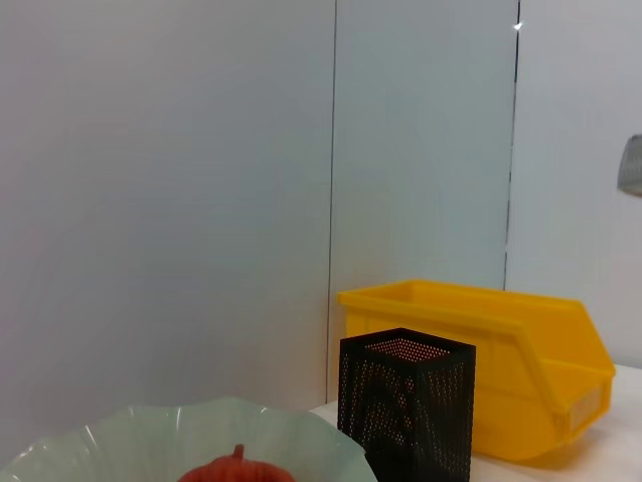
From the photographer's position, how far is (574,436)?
48.4 centimetres

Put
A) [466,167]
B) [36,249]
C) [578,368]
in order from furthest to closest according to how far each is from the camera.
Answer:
[466,167]
[578,368]
[36,249]

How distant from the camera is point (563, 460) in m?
0.512

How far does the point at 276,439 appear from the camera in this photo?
0.438 m

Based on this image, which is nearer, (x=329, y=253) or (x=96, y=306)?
(x=96, y=306)

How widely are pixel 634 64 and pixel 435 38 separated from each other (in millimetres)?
277

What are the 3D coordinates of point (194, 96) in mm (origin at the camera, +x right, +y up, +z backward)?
(-99, 113, -480)

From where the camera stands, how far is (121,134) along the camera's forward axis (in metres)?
0.436

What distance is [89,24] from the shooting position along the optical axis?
1.357 ft

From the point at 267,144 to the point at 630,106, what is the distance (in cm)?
52.6

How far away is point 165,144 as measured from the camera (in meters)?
0.463

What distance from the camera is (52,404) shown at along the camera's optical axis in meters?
0.411

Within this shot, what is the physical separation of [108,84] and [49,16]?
0.054 metres

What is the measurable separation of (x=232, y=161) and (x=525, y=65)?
54.8 centimetres

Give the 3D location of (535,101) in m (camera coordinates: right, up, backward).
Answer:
(0.302, 0.197, -0.874)

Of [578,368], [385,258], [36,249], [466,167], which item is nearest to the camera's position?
[36,249]

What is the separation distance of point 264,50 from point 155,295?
22.9 centimetres

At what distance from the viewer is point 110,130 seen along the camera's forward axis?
1.409 feet

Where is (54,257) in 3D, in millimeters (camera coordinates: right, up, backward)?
(-176, -11, -406)

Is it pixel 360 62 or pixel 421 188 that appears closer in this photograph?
pixel 360 62

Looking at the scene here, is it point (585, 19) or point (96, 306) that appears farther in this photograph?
point (585, 19)

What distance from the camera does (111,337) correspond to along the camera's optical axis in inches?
17.34

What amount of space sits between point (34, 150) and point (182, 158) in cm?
11.2
